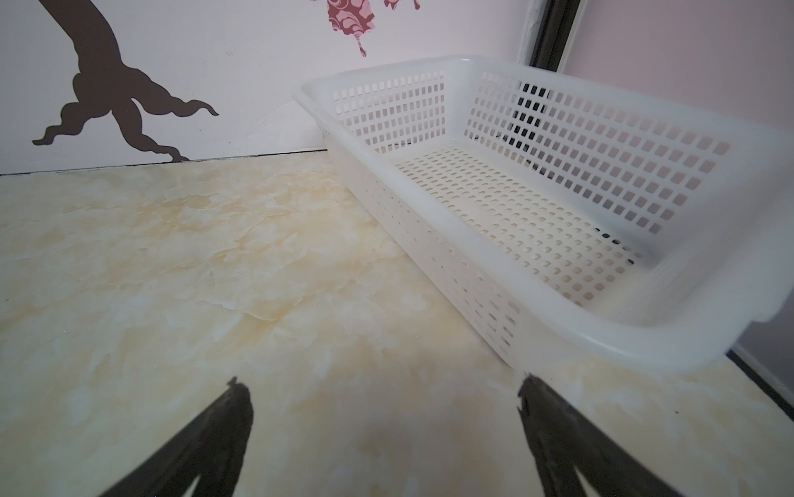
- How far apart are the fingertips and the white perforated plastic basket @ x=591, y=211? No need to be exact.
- 30 centimetres
